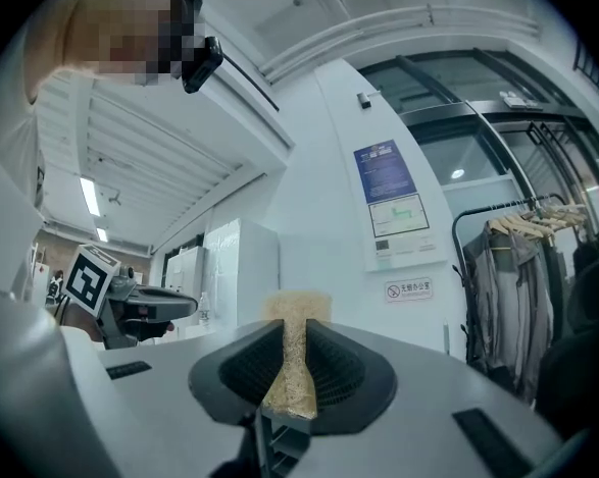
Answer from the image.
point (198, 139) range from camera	123 cm.
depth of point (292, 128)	157 cm.
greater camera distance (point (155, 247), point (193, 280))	Point (155, 247).
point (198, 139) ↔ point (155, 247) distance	395 cm.
